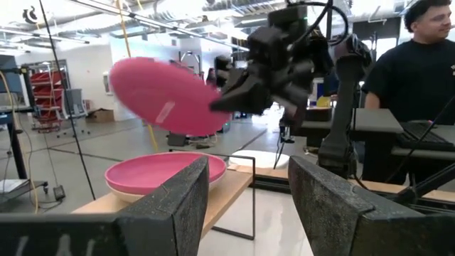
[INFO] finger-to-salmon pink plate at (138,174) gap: 32.7cm
